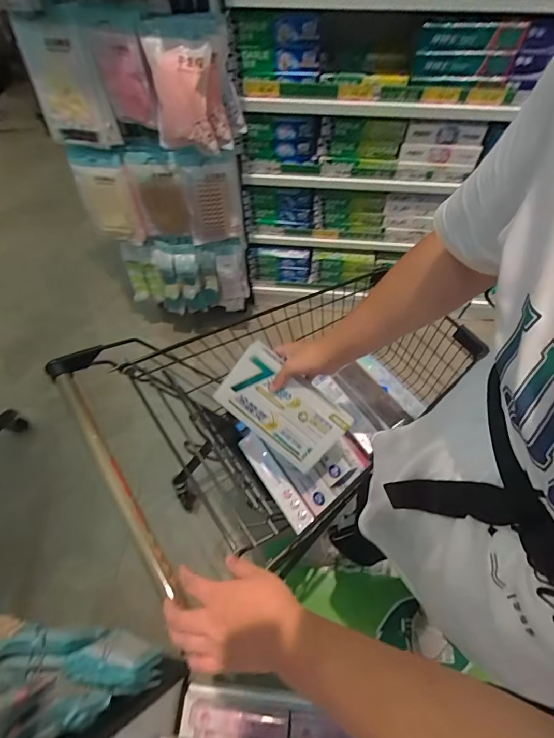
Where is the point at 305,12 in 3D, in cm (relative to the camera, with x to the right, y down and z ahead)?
(6.6, -83.1, 91.5)

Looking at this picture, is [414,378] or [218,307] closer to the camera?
[414,378]

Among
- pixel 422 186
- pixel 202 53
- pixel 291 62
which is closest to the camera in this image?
pixel 202 53

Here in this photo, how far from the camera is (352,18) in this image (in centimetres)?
93.3

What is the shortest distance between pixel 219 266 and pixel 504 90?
3.005ft

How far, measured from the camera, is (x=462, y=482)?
0.349 meters

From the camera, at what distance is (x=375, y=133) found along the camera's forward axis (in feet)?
3.686

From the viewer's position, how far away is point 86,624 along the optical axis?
1.115 metres

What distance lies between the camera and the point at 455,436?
38.6cm

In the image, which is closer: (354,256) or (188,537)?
(188,537)

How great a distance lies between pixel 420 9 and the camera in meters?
0.882

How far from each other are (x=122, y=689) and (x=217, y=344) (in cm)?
64.5

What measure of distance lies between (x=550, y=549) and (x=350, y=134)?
3.880 ft

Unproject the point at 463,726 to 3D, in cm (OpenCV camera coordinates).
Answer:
(12.0, 23.0, 25.3)

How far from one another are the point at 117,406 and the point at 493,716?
1.413 metres

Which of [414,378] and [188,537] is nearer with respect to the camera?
[414,378]

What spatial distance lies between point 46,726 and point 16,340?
4.670 feet

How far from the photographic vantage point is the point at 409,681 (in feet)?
0.917

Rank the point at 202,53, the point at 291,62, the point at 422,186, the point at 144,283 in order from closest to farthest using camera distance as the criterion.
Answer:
the point at 202,53
the point at 291,62
the point at 422,186
the point at 144,283

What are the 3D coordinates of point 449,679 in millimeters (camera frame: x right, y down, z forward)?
(125, 225, 284)

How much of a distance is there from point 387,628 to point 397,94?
1490mm

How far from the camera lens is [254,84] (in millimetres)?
1038

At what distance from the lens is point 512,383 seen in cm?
26.8
